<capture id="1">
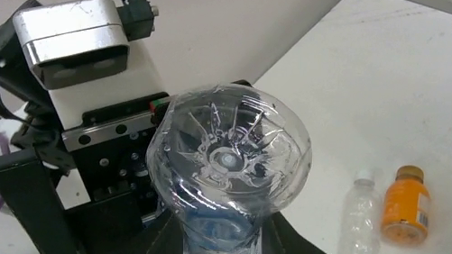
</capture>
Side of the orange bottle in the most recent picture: right.
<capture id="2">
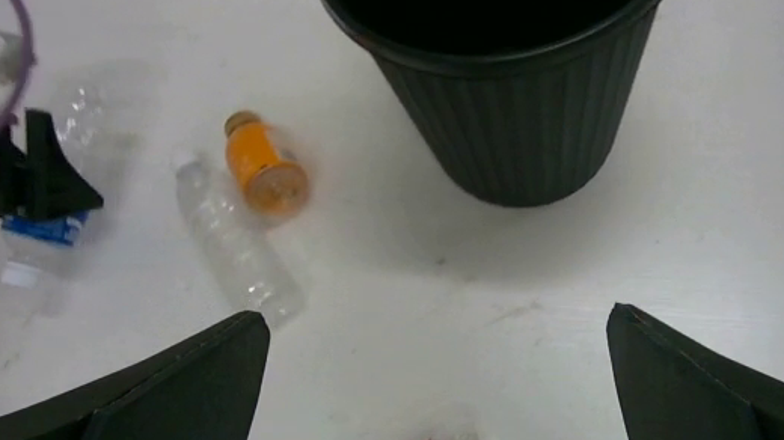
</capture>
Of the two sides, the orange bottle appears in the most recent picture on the left.
